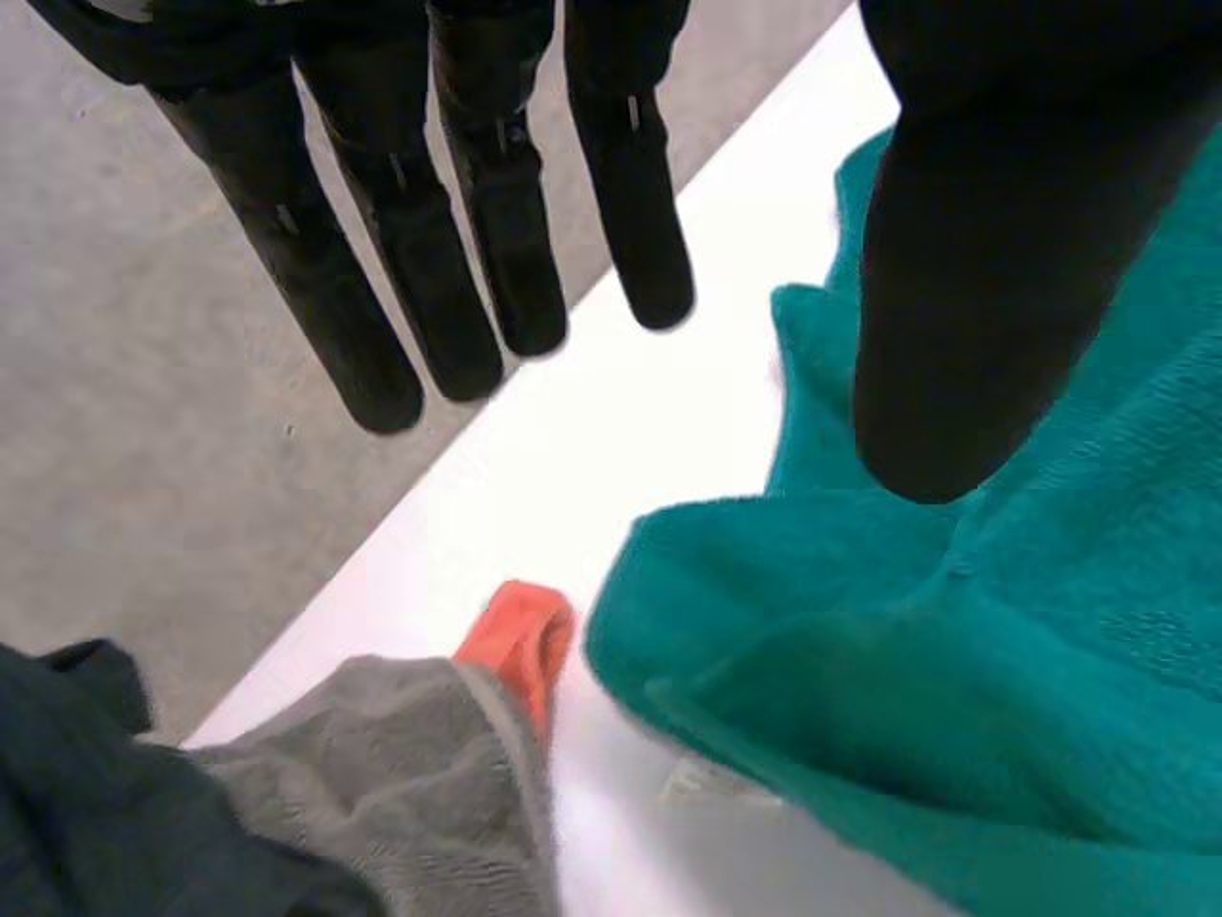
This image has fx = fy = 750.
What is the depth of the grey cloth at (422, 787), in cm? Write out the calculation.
True size ≈ 11.6 cm
Endpoints: (228, 787), (547, 787)
Size in pixels = 547 - 228 = 319 px
Depth = focal length * true size / size in pixels = 750 * 11.6 / 319 = 27.3 cm
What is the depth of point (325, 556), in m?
0.636
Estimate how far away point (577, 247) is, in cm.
70.4
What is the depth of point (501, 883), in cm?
24.3
